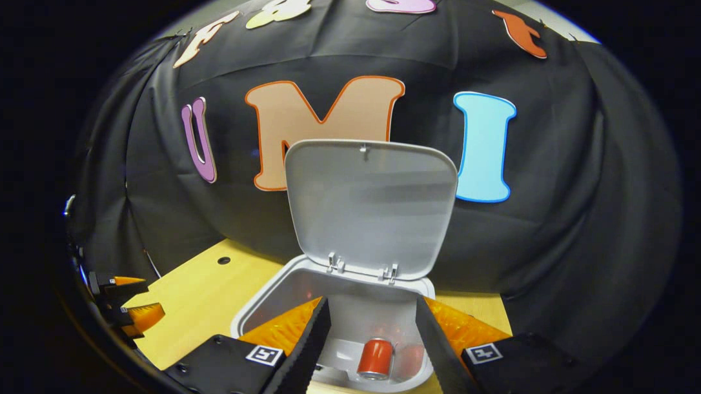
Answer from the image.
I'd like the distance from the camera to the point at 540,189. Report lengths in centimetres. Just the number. 34.0
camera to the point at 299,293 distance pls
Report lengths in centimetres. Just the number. 26.4
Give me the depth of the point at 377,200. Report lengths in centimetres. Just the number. 21.5
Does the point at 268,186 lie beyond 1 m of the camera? No.
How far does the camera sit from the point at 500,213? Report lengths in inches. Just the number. 15.2
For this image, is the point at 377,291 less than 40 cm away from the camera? Yes.
